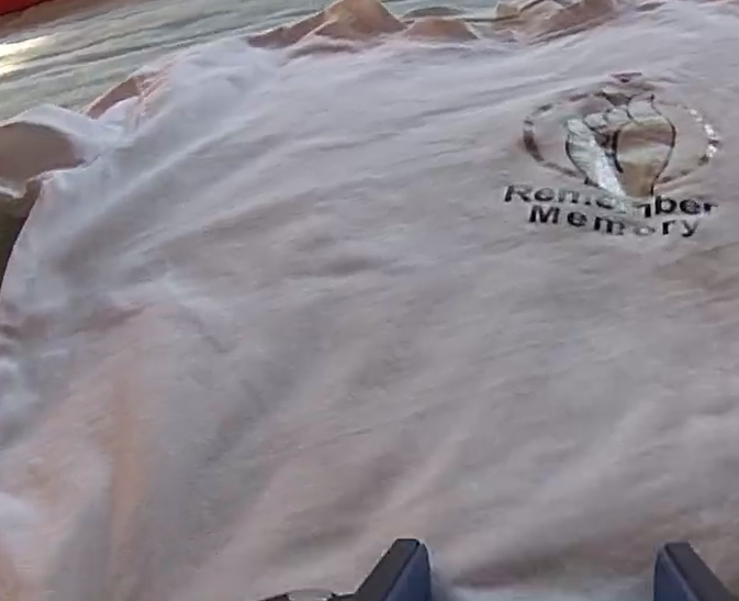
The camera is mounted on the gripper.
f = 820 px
Prompt: Can you see whether the spot at pixel (266, 474) or the spot at pixel (313, 80) is farther from the camera? Reply in plain English.
Response: The farther one is the spot at pixel (313, 80).

Prompt: How do the spot at pixel (203, 0) and the spot at pixel (398, 368) compare, which is closer to the camera? Reply in plain English.
Response: It's the spot at pixel (398, 368).

Prompt: Find the depth of the white long-sleeved shirt at pixel (549, 330). Reply in plain English.
Response: Looks like 22.5 cm.

Prompt: How far off is the spot at pixel (682, 436) from whoever took this picture? Reply in plain English.
Response: Close to 18.6 cm.

Prompt: What depth does the camera see the spot at pixel (331, 220) at? Reply in plain English.
Response: 28.5 cm from the camera.

Prompt: Does the spot at pixel (256, 113) lie beyond 60 cm of the camera?
Response: No.

